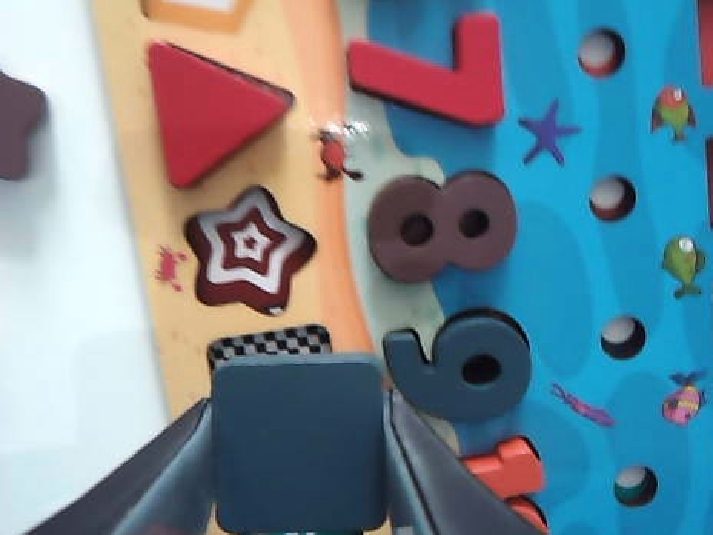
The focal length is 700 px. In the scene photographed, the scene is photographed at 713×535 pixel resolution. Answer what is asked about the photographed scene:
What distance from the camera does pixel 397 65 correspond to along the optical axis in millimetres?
182

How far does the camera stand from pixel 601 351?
0.662ft

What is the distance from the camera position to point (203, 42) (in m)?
0.184

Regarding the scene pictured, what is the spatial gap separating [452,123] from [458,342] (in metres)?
0.059

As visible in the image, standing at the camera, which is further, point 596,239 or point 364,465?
point 596,239

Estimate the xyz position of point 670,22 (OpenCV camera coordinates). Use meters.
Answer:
(0.084, -0.065, 0.192)

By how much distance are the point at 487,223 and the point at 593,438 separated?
73 mm

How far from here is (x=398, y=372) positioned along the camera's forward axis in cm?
19.2

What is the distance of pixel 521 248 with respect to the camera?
0.196 meters

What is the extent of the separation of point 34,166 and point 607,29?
0.157 m

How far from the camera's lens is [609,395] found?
0.204 meters

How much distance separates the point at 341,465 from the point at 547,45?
132 millimetres

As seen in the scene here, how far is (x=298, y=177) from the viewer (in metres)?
0.190

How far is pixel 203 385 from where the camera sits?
194 mm

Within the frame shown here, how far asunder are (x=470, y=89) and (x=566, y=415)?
96 mm

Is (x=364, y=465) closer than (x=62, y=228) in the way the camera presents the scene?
Yes

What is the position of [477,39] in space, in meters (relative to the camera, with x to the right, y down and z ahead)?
(0.031, -0.058, 0.182)

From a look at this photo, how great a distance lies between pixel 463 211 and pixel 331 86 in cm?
4.8

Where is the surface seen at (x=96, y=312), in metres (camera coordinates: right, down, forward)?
(-0.072, 0.012, 0.191)

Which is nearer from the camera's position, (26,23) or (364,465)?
(364,465)

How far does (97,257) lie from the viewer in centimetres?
19.0
